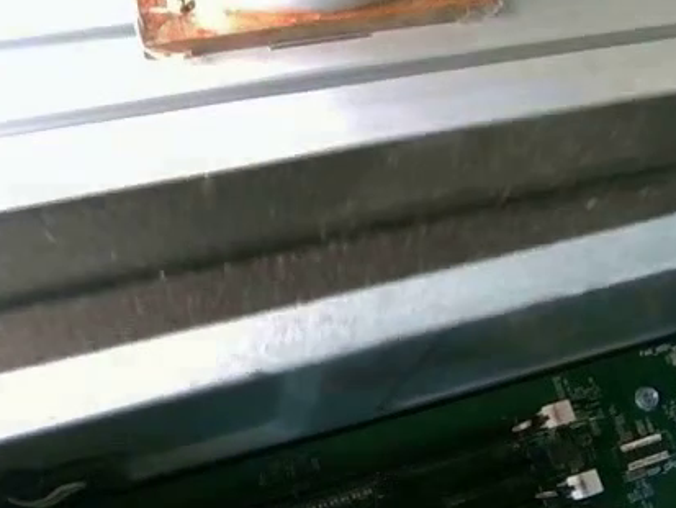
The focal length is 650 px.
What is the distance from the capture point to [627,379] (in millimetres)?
212

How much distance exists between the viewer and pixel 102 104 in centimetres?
25.7

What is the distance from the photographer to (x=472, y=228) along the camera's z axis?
60 mm

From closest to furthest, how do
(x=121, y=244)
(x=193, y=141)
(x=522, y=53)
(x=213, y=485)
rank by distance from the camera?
1. (x=121, y=244)
2. (x=213, y=485)
3. (x=193, y=141)
4. (x=522, y=53)

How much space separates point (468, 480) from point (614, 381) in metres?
0.062

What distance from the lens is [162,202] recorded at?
0.056m

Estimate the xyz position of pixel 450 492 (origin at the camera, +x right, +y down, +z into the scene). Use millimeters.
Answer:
(34, 71, 192)

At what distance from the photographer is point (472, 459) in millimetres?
196

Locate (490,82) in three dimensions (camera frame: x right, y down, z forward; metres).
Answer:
(0.067, -0.075, 0.278)

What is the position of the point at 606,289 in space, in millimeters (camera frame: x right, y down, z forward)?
(26, 3, 61)

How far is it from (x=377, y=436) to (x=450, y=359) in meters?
0.058

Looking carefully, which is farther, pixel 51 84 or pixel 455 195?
pixel 51 84

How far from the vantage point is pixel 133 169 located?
0.248 m

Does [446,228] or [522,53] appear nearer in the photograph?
[446,228]

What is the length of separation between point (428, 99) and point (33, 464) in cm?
19.8

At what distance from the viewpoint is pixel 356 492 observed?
0.624 ft

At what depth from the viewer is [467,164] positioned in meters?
0.060

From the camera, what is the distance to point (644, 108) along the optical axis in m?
0.065

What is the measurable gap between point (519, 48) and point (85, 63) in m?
0.186

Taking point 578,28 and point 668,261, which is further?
point 578,28

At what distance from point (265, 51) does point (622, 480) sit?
0.691ft

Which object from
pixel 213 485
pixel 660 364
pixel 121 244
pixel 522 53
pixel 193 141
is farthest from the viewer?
pixel 522 53
